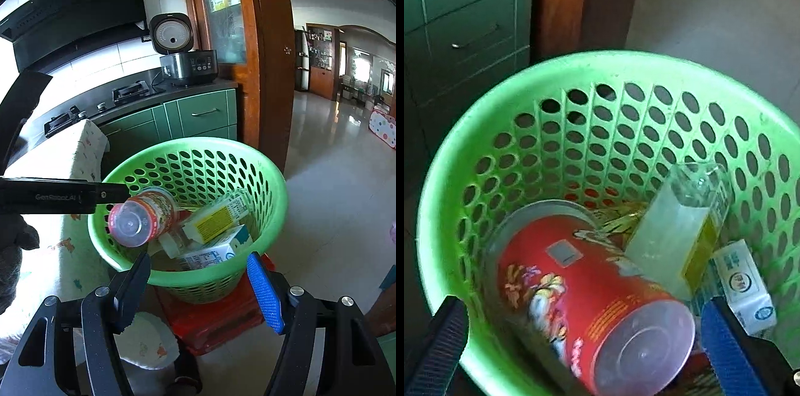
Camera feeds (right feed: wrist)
Input: How far away from the viewer does the green basket near x=459, y=188 sit? Use inches.
Output: I'd say 7.8 in.
Input: With the red can near x=594, y=299 as zero, what's the depth of the surface at x=730, y=174? Use inches.
Output: Depth difference is 6.2 in.
Input: Camera-to-surface at x=789, y=312 range? Use inches.
Output: It's roughly 9.5 in from the lens.
Input: What distance separates the green basket near x=459, y=188 from the red can near x=594, y=299? Use inches.
Output: Straight line: 3.8 in.
Input: How far is the surface at x=405, y=267 from the surface at x=463, y=336? Use inches.
Output: Around 37.0 in, point to point.
